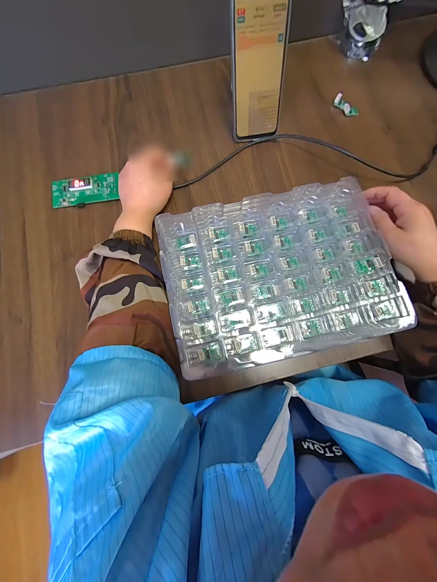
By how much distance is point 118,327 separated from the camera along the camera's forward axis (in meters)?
0.252

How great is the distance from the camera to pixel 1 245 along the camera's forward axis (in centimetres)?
34.3

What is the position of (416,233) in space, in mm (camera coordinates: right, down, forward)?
(244, -71, 279)

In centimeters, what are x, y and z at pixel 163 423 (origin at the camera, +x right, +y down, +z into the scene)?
(-4.7, 11.3, 19.4)

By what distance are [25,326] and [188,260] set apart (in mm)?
246

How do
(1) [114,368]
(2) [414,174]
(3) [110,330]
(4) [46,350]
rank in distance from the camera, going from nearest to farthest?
1. (1) [114,368]
2. (3) [110,330]
3. (4) [46,350]
4. (2) [414,174]

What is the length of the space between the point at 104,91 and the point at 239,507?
0.611 meters

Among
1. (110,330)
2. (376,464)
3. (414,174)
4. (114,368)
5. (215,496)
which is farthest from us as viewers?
(414,174)

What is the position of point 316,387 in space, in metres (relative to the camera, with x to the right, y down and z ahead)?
(0.115, 0.113, 0.264)

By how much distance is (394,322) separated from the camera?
0.267 meters

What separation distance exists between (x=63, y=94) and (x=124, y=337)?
0.473 metres

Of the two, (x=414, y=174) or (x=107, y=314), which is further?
(x=414, y=174)

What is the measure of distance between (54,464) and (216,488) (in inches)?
5.75

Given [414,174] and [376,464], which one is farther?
[414,174]

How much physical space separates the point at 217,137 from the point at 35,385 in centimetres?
47.1

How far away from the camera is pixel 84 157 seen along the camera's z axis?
38.1 cm

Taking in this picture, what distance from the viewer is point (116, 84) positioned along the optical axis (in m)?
0.421

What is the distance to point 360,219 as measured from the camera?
1.007 ft

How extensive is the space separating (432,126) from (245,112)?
1.079ft

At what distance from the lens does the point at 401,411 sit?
215 mm

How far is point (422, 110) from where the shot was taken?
1.317 feet

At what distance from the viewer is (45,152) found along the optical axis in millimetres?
381

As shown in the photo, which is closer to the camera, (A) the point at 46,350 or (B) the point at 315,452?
(B) the point at 315,452
